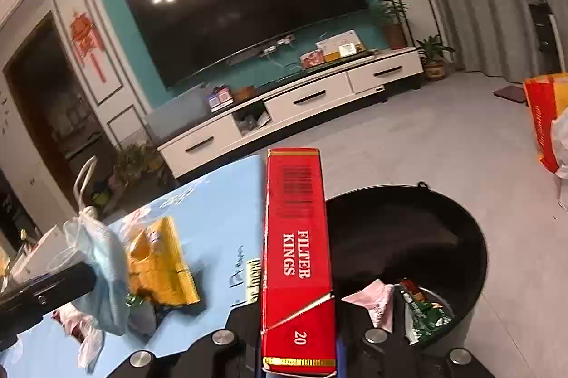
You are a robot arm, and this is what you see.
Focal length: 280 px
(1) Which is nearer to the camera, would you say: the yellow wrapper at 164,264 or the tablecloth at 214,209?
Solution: The yellow wrapper.
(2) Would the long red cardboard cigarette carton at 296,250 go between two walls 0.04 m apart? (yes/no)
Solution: Yes.
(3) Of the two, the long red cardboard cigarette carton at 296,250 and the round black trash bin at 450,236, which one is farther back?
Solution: The round black trash bin.
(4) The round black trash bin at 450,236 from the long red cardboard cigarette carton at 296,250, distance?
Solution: 24.5 cm.
